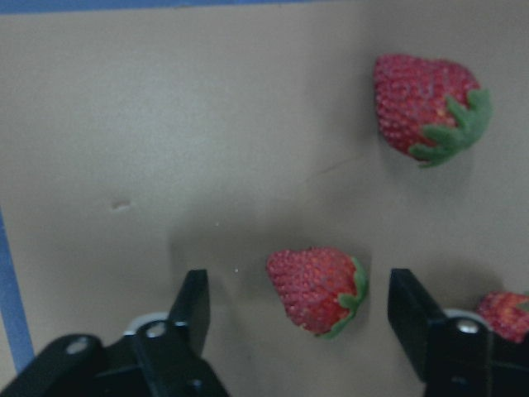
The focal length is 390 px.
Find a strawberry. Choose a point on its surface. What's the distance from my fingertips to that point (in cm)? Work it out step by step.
Where the fingertips would meet: at (299, 290), depth ≈ 15.9 cm
Strawberry: at (434, 109), depth ≈ 11.0 cm
Forward = object depth − fingertip depth = 11.0 − 15.9 = -4.9 cm
Right of the fingertips ≈ 3.5 cm
Down from the fingertips ≈ -6.3 cm
Straight-line distance = √(forward² + right² + down²) = √((-4.9)² + 3.5² + (-6.3)²) = 8.7 cm
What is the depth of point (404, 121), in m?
0.12
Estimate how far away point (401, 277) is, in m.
0.14
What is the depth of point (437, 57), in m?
0.13
